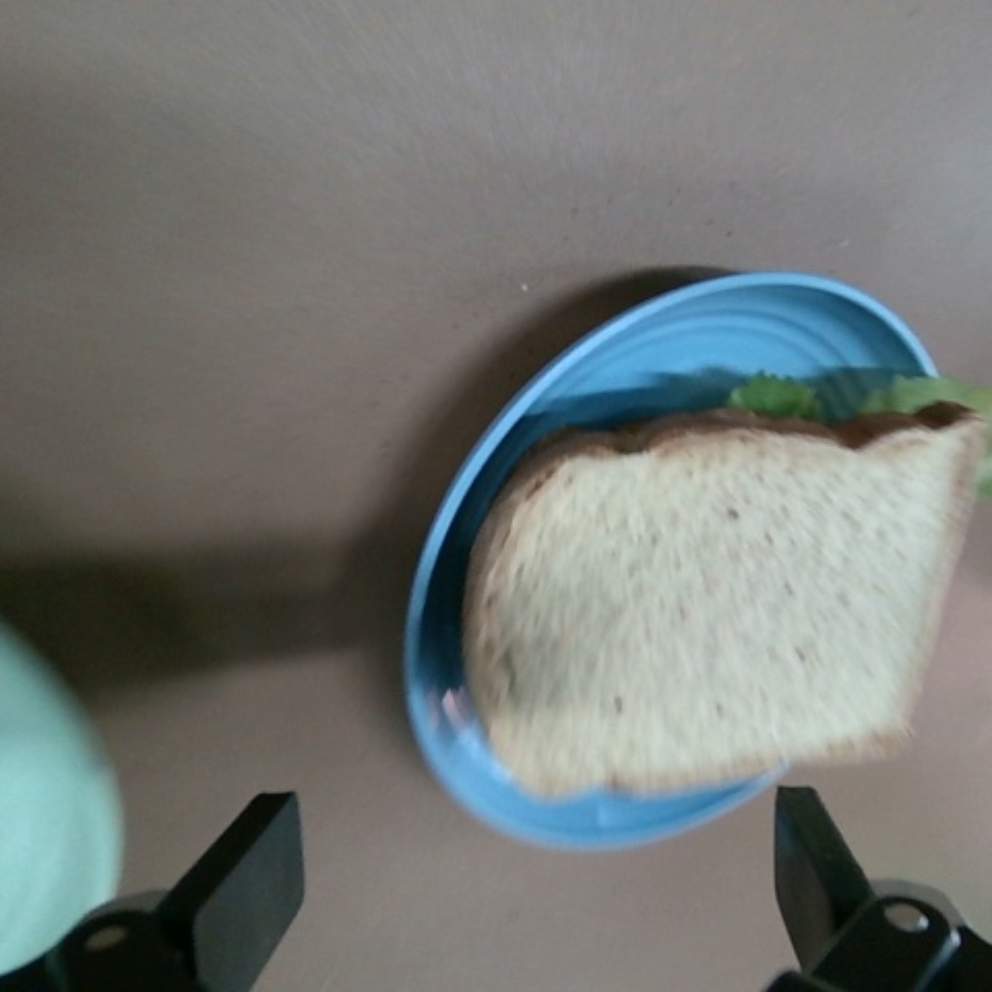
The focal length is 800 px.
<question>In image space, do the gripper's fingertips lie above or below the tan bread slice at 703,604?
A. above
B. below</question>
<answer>B</answer>
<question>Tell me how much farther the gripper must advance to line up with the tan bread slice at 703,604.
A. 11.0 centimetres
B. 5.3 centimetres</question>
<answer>B</answer>
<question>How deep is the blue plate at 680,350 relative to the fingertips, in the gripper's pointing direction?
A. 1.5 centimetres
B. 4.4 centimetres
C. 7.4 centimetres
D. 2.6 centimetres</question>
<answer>C</answer>
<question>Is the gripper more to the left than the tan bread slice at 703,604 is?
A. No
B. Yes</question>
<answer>B</answer>
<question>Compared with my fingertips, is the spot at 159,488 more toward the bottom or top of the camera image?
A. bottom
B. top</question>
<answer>B</answer>
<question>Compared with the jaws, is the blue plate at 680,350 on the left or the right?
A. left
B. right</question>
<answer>B</answer>
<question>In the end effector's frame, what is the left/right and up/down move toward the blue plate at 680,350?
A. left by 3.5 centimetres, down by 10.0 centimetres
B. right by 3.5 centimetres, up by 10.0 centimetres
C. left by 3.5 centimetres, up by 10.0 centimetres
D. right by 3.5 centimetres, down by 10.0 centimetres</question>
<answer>B</answer>
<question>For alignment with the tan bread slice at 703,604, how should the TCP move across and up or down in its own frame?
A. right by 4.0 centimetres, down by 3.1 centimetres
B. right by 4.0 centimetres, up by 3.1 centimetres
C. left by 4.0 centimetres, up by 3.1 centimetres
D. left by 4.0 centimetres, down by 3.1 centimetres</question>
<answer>B</answer>
